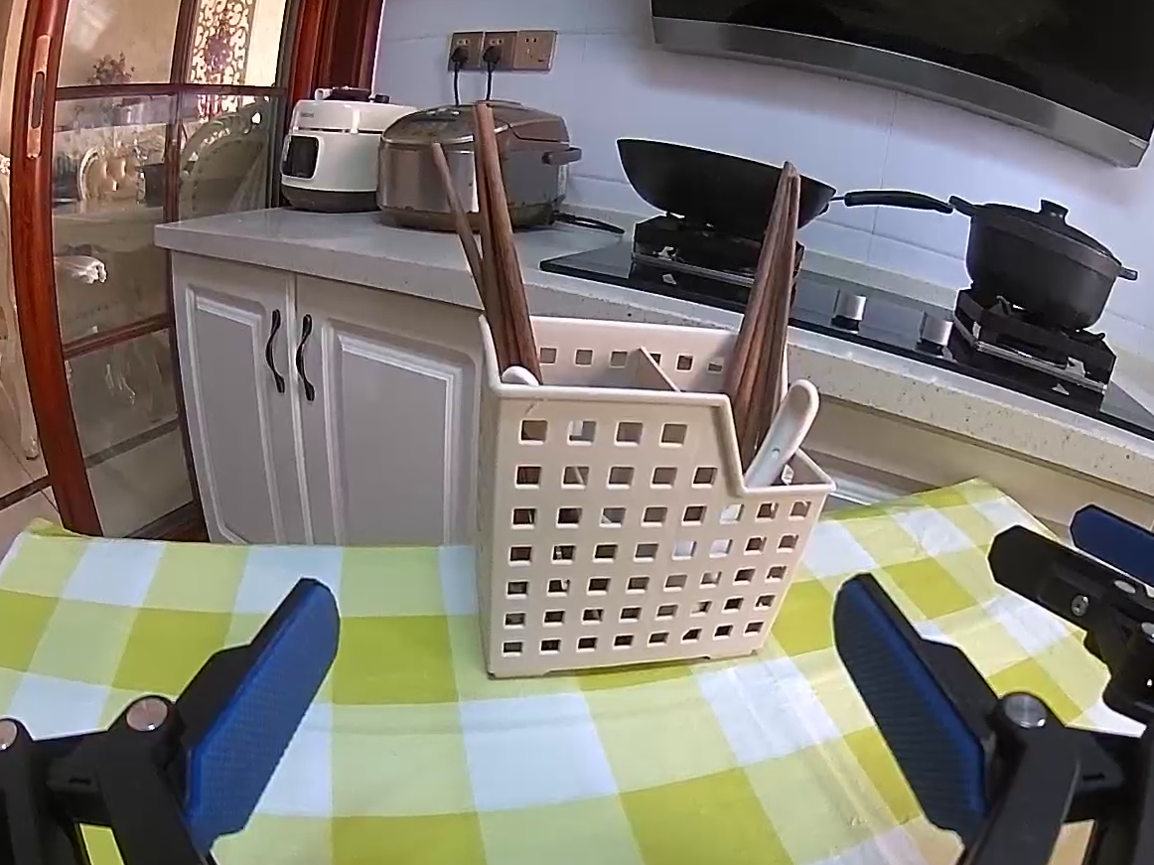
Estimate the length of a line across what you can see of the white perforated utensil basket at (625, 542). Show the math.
True size ≈ 16.1 cm
Opposite edges: (650, 661), (659, 325)
Size in pixels = √((659 - 650)² + (661 - 325)²) = 336 px
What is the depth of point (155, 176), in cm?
96.5
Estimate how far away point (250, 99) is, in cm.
113.1
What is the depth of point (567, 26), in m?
1.065
